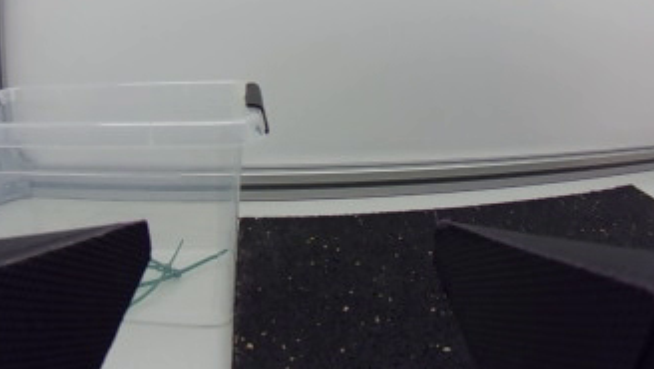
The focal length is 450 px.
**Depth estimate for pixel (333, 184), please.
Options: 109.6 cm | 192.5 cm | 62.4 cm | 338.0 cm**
62.4 cm

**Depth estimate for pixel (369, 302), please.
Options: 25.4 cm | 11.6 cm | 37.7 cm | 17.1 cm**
37.7 cm

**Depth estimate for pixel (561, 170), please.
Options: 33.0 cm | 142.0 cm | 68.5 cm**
68.5 cm

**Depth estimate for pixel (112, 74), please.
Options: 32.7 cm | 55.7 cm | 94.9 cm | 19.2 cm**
55.7 cm

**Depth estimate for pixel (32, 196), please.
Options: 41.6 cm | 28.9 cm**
28.9 cm

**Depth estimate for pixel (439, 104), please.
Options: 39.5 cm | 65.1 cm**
65.1 cm

